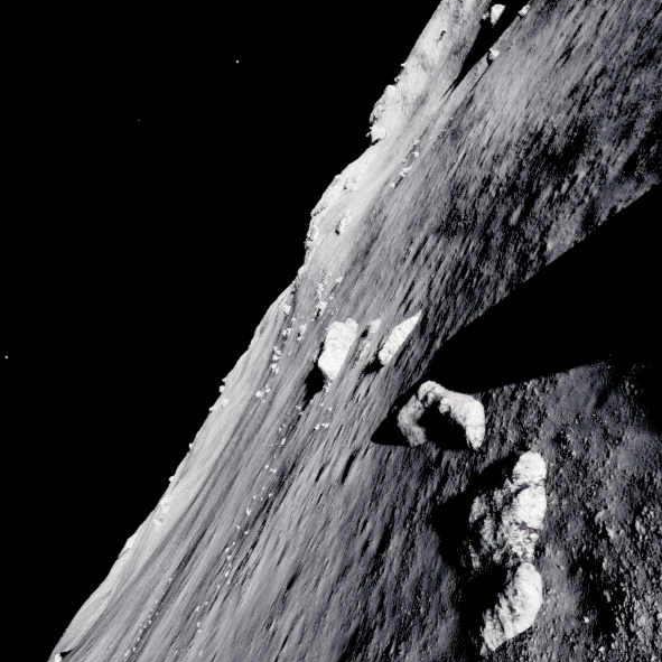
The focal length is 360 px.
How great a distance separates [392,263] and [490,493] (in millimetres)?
28995

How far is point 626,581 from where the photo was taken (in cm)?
411

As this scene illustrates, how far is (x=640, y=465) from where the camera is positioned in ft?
15.3

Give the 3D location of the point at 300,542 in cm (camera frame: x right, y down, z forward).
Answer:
(-124, 868, 1439)

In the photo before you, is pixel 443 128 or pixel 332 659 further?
pixel 443 128

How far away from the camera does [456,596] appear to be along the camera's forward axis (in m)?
6.15

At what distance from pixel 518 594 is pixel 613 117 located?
1332 centimetres

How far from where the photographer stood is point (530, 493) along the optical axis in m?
5.81

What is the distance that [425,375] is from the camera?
42.7ft

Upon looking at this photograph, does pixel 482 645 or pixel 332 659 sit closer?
pixel 482 645

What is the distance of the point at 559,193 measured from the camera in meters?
11.6

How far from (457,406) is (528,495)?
134 inches

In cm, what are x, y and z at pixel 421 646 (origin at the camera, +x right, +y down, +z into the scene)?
(160, 560, 621)

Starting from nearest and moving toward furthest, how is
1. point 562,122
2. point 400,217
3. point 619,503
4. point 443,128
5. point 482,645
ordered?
1. point 619,503
2. point 482,645
3. point 562,122
4. point 400,217
5. point 443,128

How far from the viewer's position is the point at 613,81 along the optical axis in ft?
42.7

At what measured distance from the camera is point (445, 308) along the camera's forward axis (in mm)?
15138

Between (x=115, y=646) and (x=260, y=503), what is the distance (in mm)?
39266

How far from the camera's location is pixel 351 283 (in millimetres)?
51783

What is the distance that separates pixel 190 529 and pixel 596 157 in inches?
2293

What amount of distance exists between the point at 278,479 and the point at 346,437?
30.5 ft

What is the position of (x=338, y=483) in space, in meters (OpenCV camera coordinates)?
(0.32, 6.28, 14.57)

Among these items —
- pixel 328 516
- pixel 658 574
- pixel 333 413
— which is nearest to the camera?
pixel 658 574

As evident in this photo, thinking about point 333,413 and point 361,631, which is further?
point 333,413
